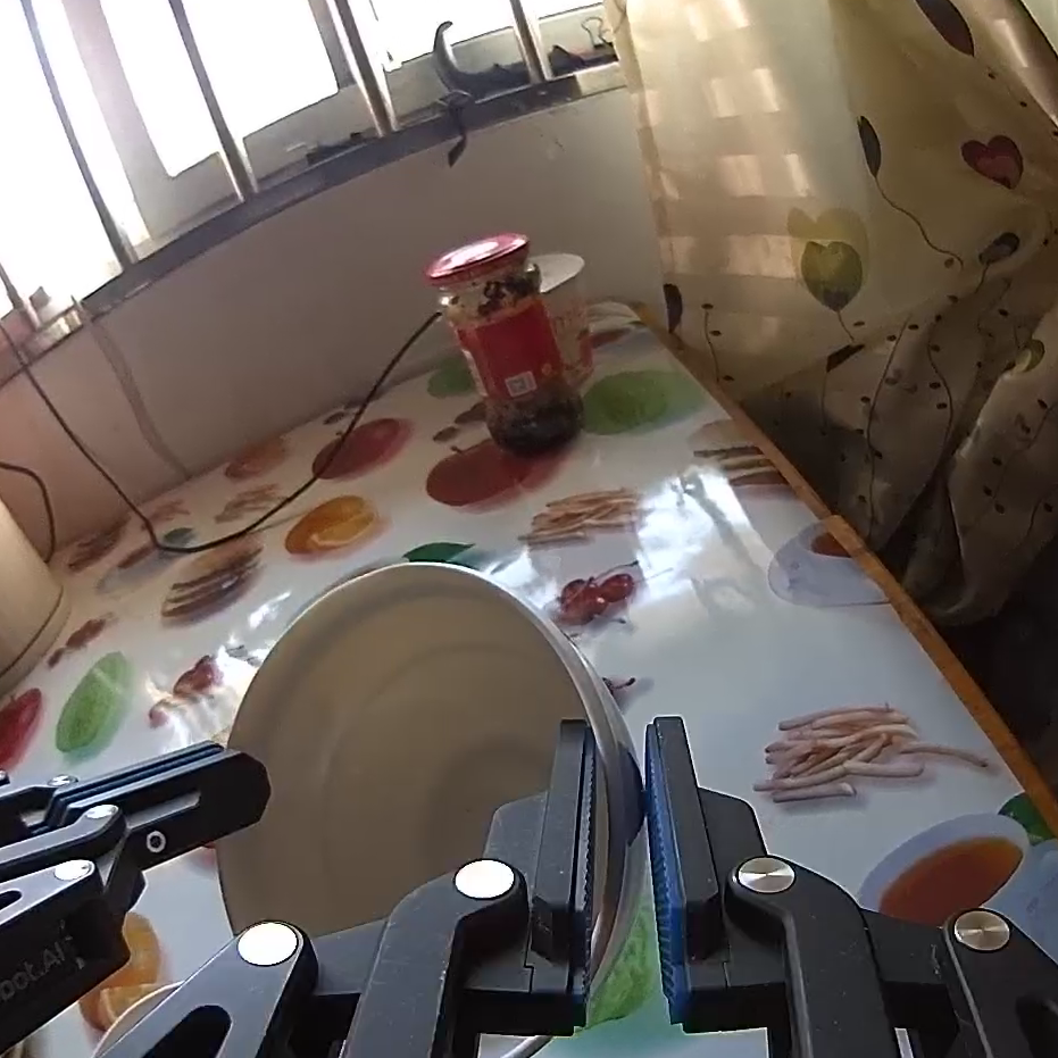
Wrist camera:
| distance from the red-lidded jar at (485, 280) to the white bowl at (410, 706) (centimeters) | 29.6 |
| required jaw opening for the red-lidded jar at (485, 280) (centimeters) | 5.6 |
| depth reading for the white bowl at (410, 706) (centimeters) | 15.8 |
